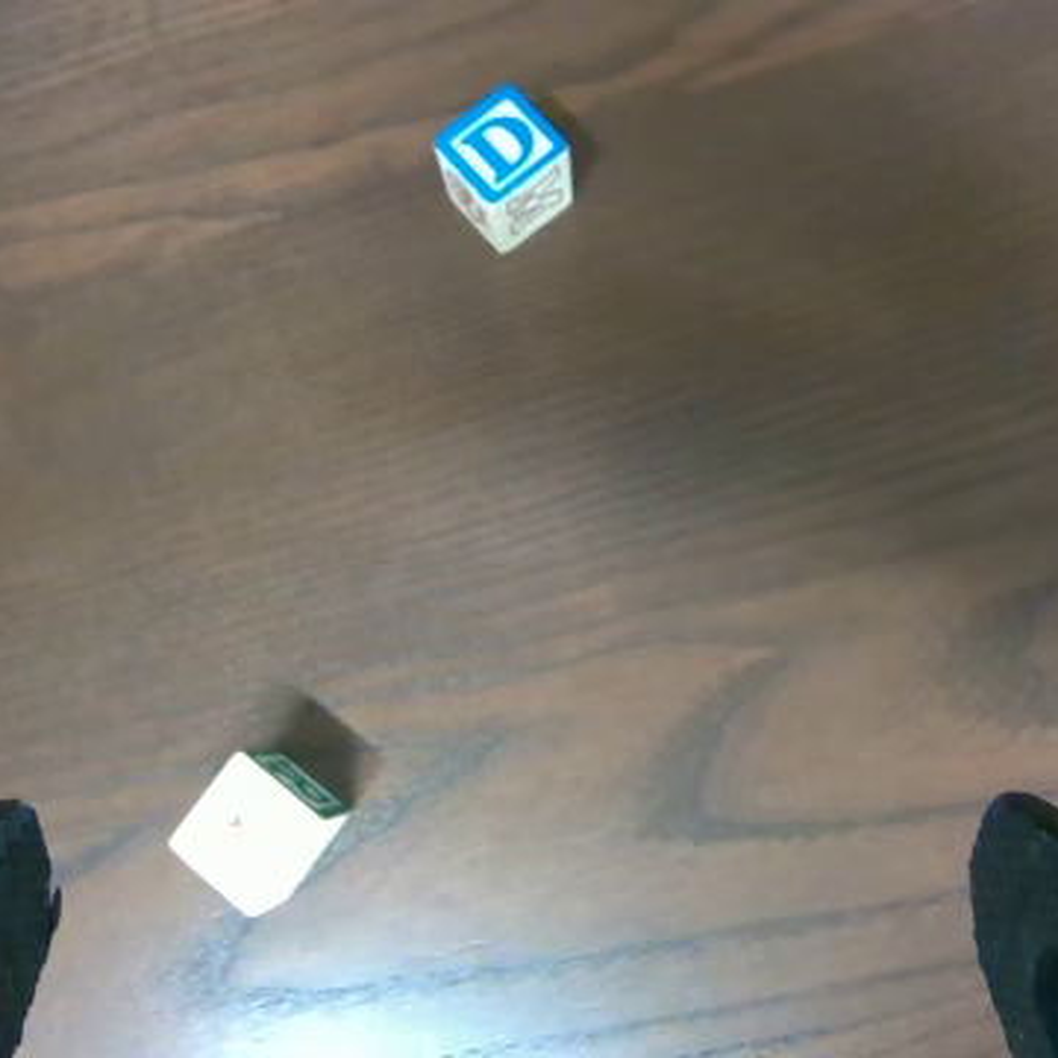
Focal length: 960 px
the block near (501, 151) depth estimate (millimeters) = 276
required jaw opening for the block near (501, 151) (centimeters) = 3.5
